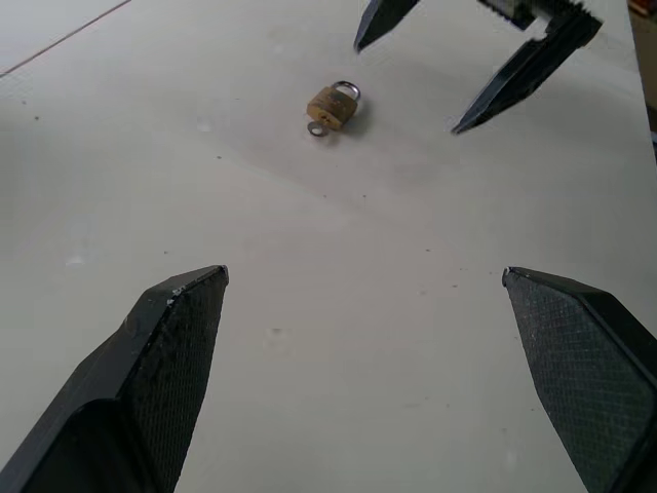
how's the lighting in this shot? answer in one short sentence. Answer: it's a bit dim and dull, but you can still see things fine.
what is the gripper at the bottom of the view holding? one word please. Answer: nothing
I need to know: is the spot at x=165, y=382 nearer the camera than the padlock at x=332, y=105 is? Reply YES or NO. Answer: YES
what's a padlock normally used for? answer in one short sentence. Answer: it's used to lock things like gates, lockers or boxes shut.
